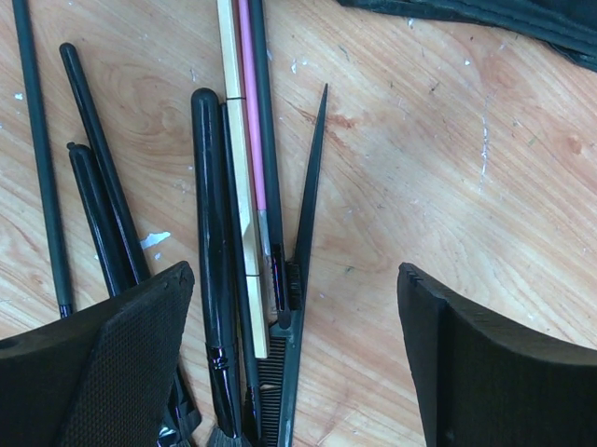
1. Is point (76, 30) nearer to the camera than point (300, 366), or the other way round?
point (76, 30)
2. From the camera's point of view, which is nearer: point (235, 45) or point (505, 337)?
point (505, 337)
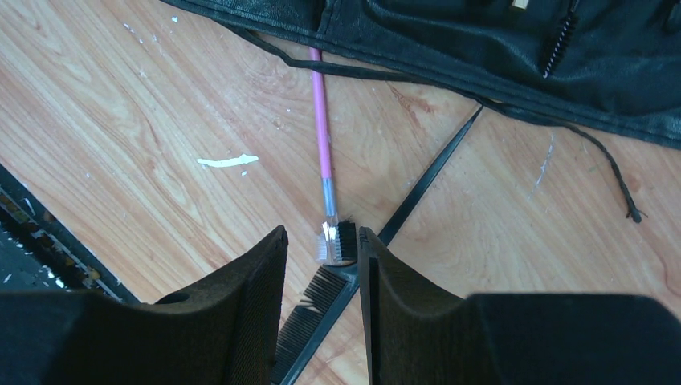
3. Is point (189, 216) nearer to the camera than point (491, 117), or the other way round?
point (491, 117)
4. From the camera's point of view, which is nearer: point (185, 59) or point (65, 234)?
point (185, 59)
